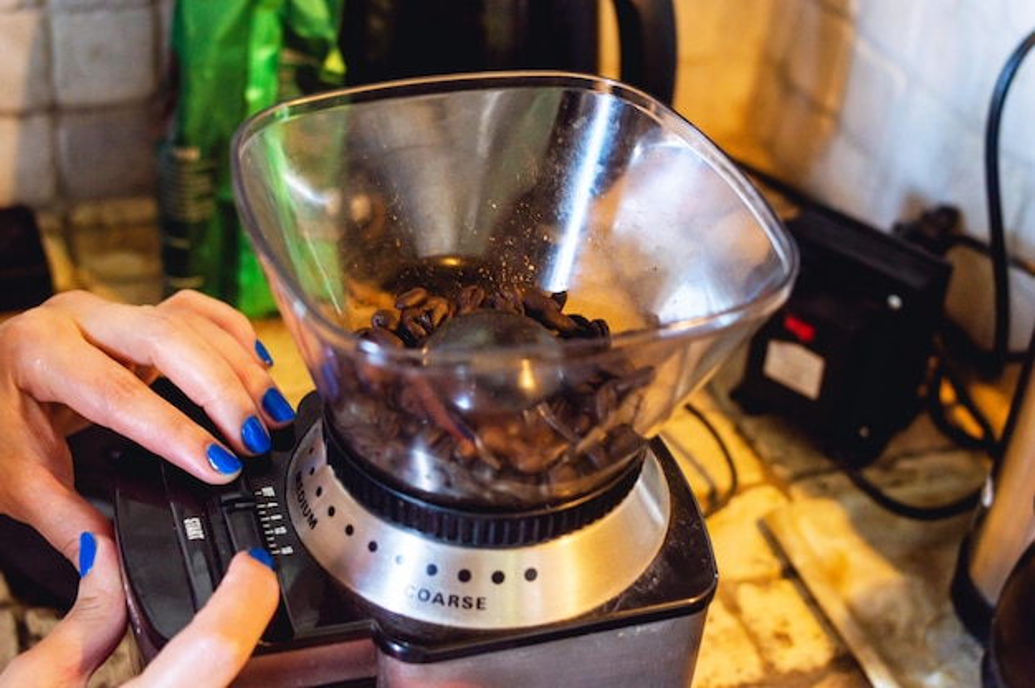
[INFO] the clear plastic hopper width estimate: 16 cm
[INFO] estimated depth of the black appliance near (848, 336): 75 cm
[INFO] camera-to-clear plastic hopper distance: 60 cm
